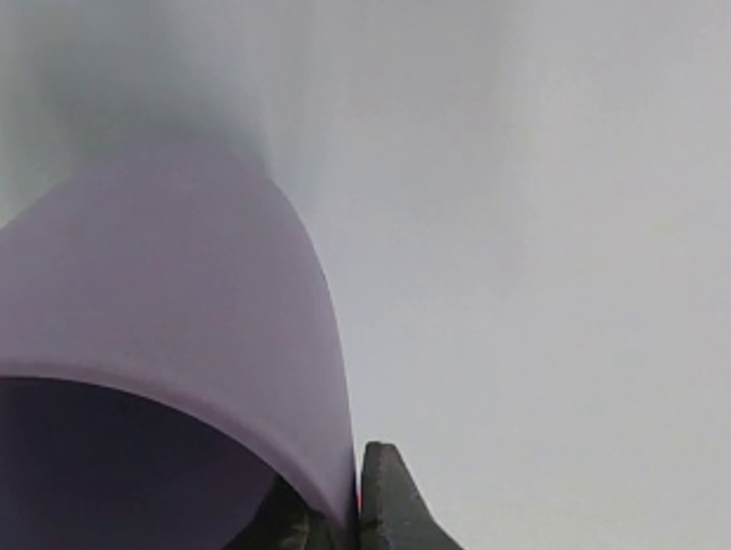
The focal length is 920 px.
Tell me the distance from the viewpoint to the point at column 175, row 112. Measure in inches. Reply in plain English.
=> Looking through the camera, the point at column 175, row 112 is about 8.5 inches away.
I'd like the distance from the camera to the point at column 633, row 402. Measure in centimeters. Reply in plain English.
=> The point at column 633, row 402 lies at roughly 24.4 centimeters from the camera.
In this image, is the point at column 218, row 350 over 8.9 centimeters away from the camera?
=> yep
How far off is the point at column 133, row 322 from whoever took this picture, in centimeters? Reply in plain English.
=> The point at column 133, row 322 has a depth from the camera of 11.4 centimeters.
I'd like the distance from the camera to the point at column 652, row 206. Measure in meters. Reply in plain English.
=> From where the picture was taken, the point at column 652, row 206 is about 0.223 meters away.
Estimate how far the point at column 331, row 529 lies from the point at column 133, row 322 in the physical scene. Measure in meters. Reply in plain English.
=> A straight line from the point at column 133, row 322 to the point at column 331, row 529 would be 0.035 meters long.
